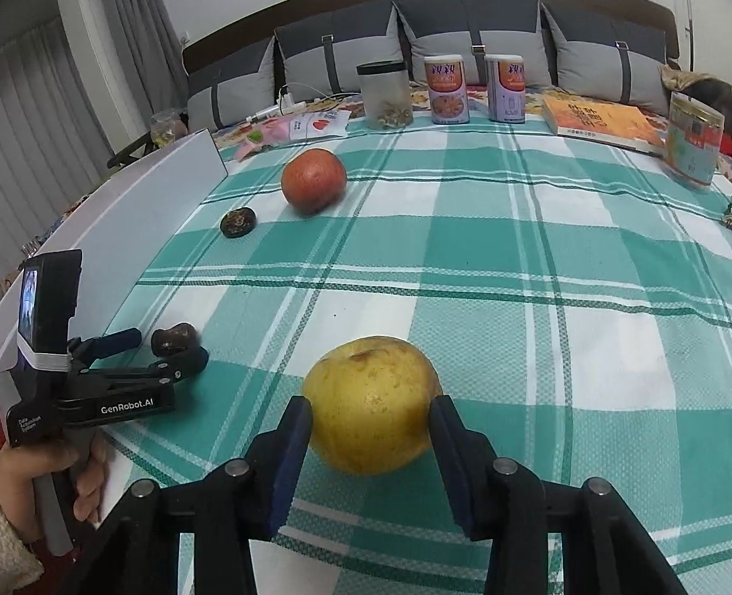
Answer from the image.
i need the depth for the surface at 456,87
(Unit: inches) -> 16.7 inches
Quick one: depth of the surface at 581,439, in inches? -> 5.2 inches
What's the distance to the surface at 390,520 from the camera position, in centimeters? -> 12.9 centimeters
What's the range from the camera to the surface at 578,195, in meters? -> 0.277 meters
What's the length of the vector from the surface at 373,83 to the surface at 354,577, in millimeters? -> 589 millimeters
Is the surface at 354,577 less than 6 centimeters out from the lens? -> Nope
